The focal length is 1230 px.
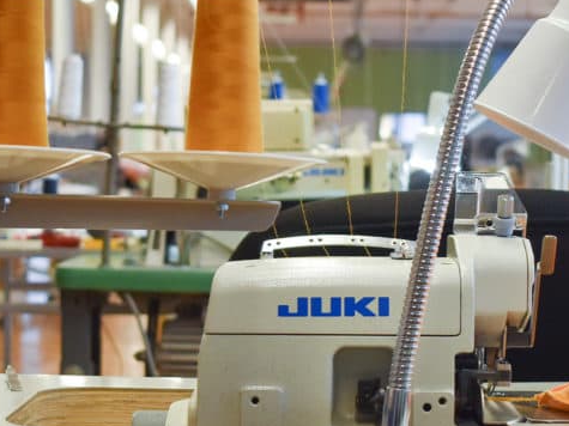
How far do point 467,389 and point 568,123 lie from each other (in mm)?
366

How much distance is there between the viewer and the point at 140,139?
1304cm

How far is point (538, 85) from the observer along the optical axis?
116 centimetres

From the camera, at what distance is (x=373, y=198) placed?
2.00m

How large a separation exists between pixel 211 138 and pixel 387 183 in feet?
10.1

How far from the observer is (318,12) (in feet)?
57.0

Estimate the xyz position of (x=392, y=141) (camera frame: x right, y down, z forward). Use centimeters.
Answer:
(57, -38, 653)

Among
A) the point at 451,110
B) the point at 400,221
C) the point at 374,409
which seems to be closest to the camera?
the point at 451,110

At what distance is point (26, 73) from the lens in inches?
52.7

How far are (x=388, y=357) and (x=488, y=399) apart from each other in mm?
233

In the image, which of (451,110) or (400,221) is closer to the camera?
(451,110)

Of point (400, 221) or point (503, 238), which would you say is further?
point (400, 221)

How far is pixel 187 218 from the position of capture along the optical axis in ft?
4.11

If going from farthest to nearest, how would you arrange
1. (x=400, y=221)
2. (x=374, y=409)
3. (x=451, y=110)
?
(x=400, y=221), (x=374, y=409), (x=451, y=110)

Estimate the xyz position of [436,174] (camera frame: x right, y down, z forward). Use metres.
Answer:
(0.14, -0.04, 1.13)

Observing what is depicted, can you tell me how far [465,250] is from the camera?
1355mm

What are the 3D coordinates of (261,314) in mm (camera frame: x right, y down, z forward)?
(-23, 104, 1270)

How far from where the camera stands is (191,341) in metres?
3.47

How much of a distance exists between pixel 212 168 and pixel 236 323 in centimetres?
16

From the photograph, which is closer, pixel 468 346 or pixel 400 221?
pixel 468 346

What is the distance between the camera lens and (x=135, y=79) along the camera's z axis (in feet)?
49.0

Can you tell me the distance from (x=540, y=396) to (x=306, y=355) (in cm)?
34

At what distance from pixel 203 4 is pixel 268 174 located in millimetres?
211
